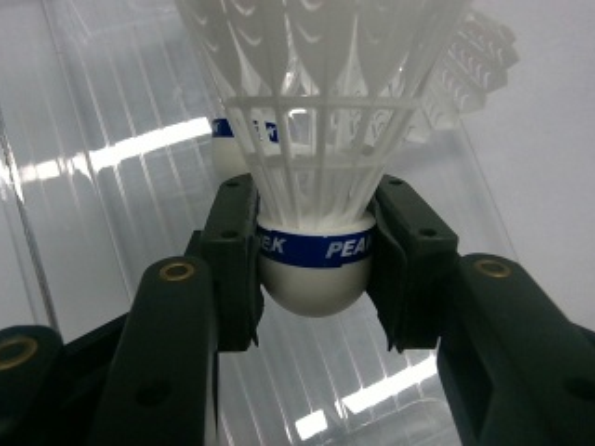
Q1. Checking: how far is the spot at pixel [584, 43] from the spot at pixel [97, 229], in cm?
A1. 24.2 cm

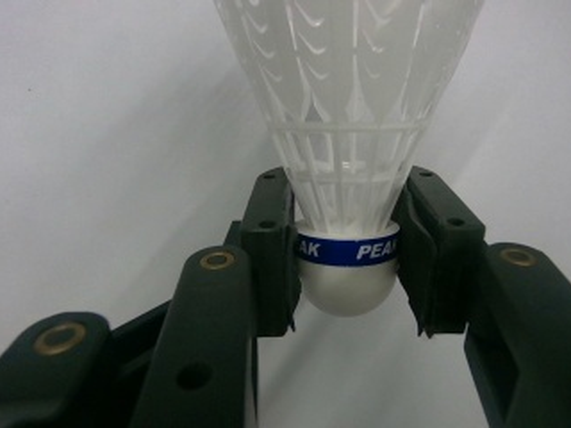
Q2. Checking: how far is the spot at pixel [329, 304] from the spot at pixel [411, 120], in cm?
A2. 4.5 cm

